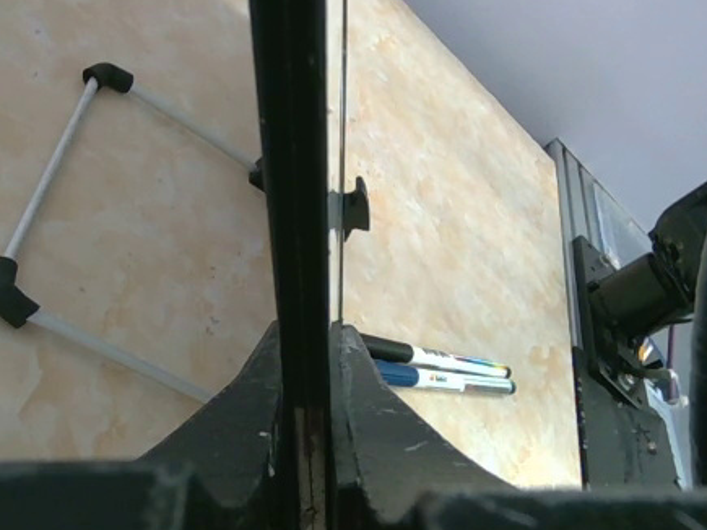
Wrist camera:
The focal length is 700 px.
Between the surface at [207, 417] and the surface at [202, 57], the distance is 35 centimeters.
Of the surface at [525, 387] and the surface at [628, 77], the one sitting further away is the surface at [628, 77].
With the surface at [202, 57] set to zero depth, the surface at [631, 210] sits at 52 centimeters.
The depth of the surface at [4, 233] is 24 centimeters.
From the viewpoint of this photo, the surface at [665, 469] is 55 centimeters away.
Looking through the camera, the surface at [207, 417] is about 9 centimeters away.
